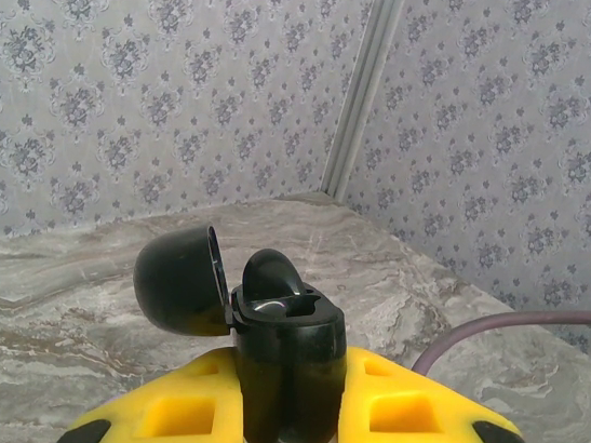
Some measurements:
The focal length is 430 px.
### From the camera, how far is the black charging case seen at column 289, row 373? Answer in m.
Looks like 0.071 metres.

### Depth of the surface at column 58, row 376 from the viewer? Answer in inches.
14.6 inches or so.

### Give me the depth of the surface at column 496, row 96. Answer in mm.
Maybe 710 millimetres.

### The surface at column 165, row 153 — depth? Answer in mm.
651 millimetres or so.

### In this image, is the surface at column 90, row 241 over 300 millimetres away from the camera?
yes

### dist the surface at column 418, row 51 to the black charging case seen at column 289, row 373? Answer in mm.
I'd say 831 millimetres.

